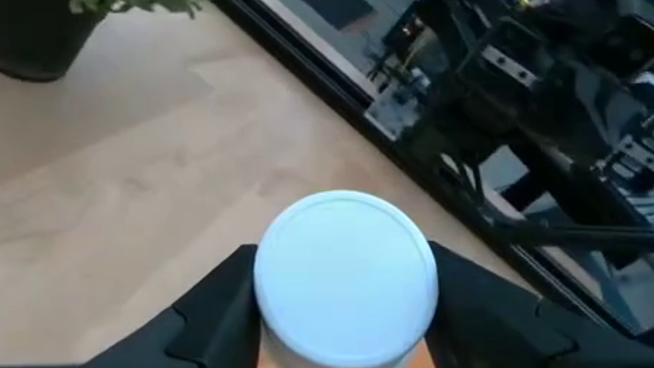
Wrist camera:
**If I'm looking through this camera, how far away is the spot at pixel (302, 91) in millimeters?**
547

**Answer this for the image: the spot at pixel (139, 83) closer to the camera than the spot at pixel (555, 256)? Return a boolean.**
true

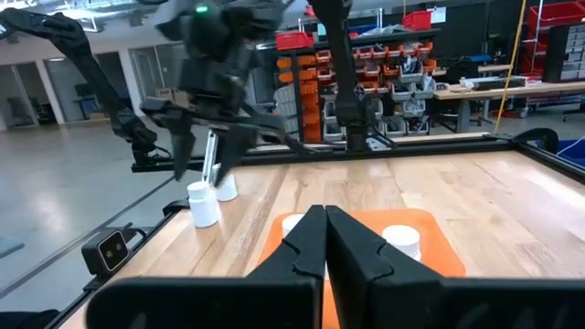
**If I'm looking through this camera, how far away is the spot at pixel (278, 228) in millimeters?**
367

**Answer this for the image: the spot at pixel (29, 100) closer to the camera than the spot at pixel (13, 205)? Return a boolean.**
false

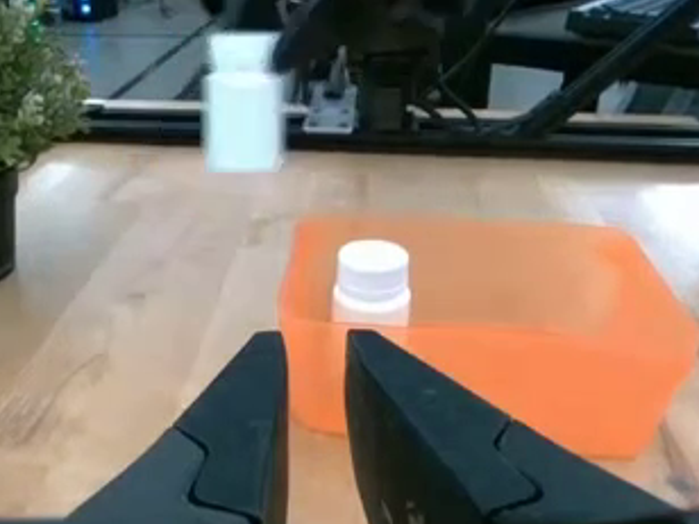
**If I'm looking through this camera, how far away is the spot at pixel (112, 271) in millimeters?**
492

**Answer this for the image: the spot at pixel (418, 420) closer to the camera than the spot at pixel (321, 457)? Return a boolean.**
true

